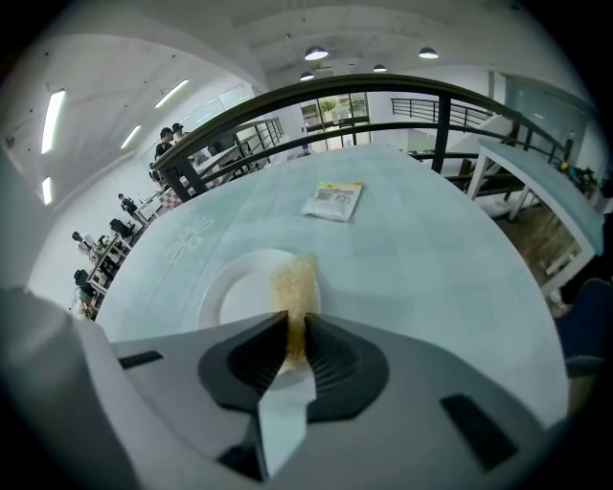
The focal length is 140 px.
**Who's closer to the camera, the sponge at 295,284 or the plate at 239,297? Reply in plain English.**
Comparing the sponge at 295,284 with the plate at 239,297, the nearer to the camera is the sponge.

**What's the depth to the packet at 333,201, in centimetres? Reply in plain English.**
Looking through the camera, the packet at 333,201 is about 23.9 cm away.

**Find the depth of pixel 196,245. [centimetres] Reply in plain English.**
The z-distance from the camera to pixel 196,245 is 28.8 cm.

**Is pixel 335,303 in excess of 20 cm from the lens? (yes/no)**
no

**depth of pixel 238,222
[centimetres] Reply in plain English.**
Pixel 238,222 appears at a camera distance of 29.3 cm.

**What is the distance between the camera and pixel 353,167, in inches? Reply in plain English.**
Relative to the camera, pixel 353,167 sits at a depth of 12.4 in.

